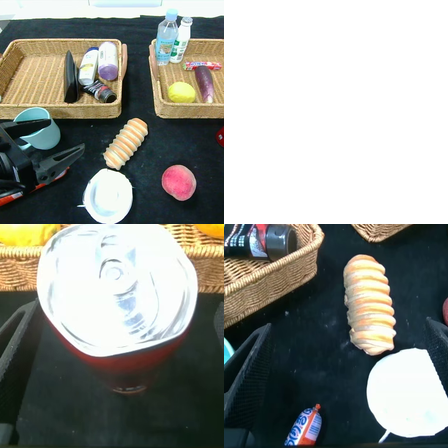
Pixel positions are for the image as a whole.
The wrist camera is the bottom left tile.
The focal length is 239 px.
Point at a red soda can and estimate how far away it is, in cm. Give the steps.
Location: (116, 318)
Opposite edges: (39, 300), (194, 269)
Size in the image = √((194 - 39)² + (300 - 269)²) = 158 px
True size ≈ 5.5 cm
Depth = focal length × true size / size in the image = 239 × 5.5 / 158 = 8.3 cm
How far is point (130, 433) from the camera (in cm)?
19.6
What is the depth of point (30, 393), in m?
0.214
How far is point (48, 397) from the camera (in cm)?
21.1
